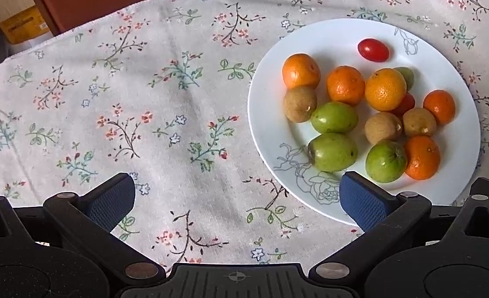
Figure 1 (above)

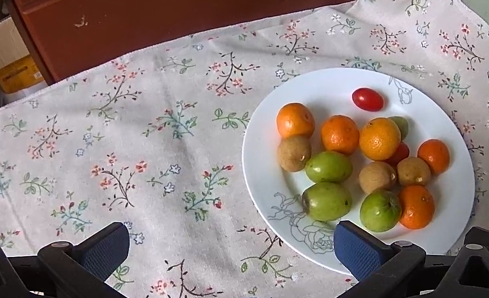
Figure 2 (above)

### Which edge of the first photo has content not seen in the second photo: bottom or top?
bottom

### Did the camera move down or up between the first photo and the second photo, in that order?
up

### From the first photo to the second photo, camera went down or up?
up

